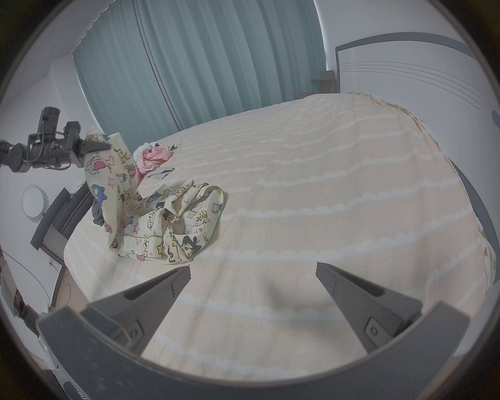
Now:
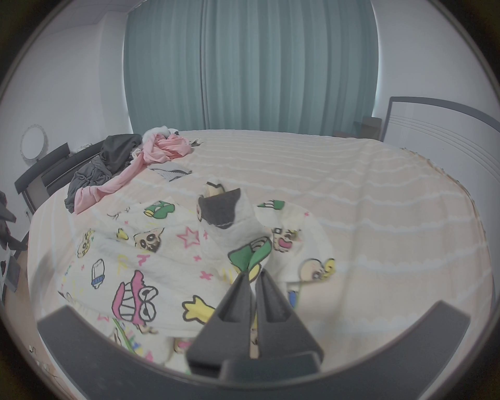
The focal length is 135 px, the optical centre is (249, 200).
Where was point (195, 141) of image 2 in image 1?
[173, 145]
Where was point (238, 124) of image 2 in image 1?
[207, 115]
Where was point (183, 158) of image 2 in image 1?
[167, 161]
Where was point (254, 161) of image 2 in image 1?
[214, 146]
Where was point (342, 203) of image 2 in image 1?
[264, 155]
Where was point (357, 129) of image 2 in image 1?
[317, 86]
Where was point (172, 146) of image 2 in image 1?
[156, 156]
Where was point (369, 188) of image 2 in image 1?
[291, 138]
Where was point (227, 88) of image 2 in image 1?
[187, 88]
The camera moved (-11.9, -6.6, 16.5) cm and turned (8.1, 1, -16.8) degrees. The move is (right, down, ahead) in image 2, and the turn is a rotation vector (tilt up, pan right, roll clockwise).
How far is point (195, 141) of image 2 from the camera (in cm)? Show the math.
Same point in image 1: (173, 145)
Lens distortion: too large to triangulate
Depth by eye ~ 63.9 cm
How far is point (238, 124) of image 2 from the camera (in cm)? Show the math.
Same point in image 1: (207, 115)
Lens distortion: too large to triangulate
Depth by eye ~ 131.7 cm
